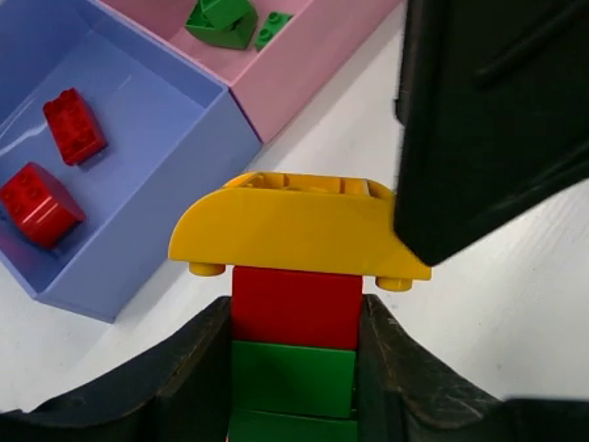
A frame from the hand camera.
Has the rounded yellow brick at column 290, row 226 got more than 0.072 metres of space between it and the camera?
Yes
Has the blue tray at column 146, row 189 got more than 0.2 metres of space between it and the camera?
Yes
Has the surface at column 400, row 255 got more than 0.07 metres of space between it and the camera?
Yes
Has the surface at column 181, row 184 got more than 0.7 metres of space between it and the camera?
No
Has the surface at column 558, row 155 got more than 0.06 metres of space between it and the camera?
Yes
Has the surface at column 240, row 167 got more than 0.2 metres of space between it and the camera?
Yes
